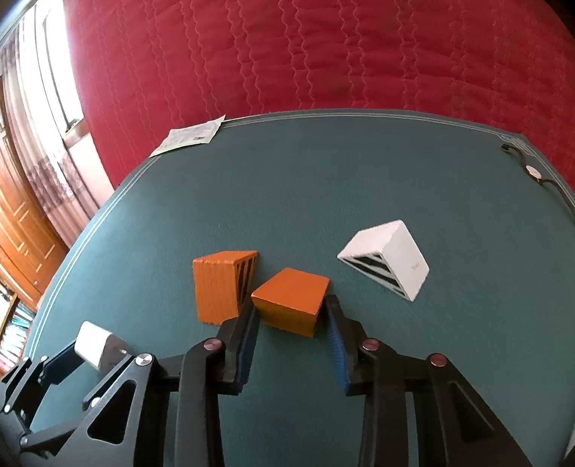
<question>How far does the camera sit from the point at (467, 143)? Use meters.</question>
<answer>Approx. 0.237 m.</answer>
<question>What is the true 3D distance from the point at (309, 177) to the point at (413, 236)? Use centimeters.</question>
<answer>Approx. 11.5 cm.</answer>
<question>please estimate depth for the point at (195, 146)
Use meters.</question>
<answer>Approx. 0.346 m.</answer>
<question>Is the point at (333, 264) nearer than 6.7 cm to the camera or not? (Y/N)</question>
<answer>N.</answer>
